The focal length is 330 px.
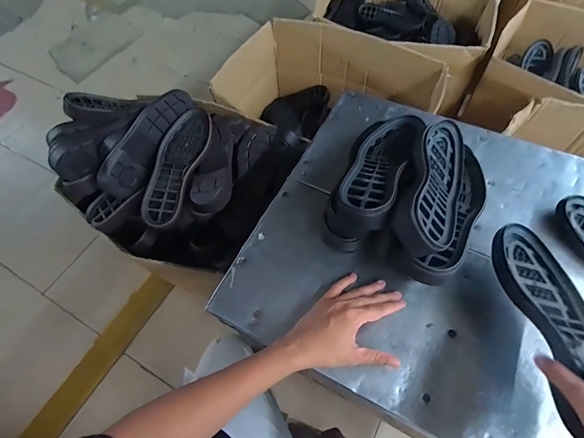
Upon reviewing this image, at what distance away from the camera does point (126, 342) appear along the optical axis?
1109mm

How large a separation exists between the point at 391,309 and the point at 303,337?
11.8 cm

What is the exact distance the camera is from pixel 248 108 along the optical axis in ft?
3.987

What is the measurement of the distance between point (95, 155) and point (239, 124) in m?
0.320

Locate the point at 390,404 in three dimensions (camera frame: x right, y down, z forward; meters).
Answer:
(0.115, 0.217, 0.386)

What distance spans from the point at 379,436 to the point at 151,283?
0.887 metres

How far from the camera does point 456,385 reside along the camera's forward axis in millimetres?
397

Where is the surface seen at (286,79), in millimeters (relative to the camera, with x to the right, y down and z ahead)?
(-21, -533, 1269)

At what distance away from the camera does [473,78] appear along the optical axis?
107.3 cm

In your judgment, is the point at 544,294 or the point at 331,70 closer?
the point at 544,294

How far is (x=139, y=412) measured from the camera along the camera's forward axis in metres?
0.343

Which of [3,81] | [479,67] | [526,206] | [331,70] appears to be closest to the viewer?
[526,206]

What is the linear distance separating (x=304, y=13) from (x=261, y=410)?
1909 millimetres

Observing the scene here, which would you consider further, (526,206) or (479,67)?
(479,67)

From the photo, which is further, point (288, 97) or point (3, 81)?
point (3, 81)

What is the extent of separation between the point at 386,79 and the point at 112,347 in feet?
4.126

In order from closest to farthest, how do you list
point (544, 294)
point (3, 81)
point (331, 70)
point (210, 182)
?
1. point (544, 294)
2. point (210, 182)
3. point (331, 70)
4. point (3, 81)

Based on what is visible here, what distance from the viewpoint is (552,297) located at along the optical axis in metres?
0.396

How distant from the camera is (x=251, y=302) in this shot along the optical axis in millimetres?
455

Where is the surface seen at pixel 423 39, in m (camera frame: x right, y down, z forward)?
(0.493, -0.676, 1.242)

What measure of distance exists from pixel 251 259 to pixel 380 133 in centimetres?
28.5

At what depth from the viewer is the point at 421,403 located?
0.387 meters

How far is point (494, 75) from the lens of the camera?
3.211 feet
